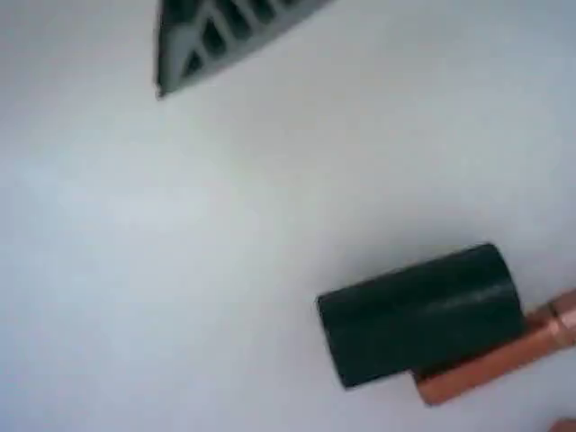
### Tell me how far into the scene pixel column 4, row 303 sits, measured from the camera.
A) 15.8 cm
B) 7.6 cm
A)

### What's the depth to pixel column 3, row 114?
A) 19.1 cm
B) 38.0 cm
A)

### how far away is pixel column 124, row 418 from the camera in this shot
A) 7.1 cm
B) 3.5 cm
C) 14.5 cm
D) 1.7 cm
C)

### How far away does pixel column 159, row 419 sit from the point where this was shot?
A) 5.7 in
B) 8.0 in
A)

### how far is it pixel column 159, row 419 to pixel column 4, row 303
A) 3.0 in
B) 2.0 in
A)

